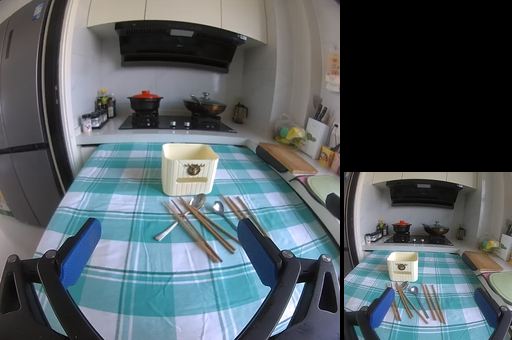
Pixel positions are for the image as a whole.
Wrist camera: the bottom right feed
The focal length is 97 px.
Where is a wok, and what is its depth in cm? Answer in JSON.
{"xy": [435, 228], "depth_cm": 99.6}
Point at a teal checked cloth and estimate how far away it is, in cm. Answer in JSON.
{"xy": [451, 273], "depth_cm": 62.2}
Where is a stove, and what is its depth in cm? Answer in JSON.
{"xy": [418, 240], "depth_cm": 106.2}
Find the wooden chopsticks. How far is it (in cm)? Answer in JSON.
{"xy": [432, 301], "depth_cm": 39.1}
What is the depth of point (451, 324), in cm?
28.9
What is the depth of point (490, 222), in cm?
92.2
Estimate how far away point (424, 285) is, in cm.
49.5
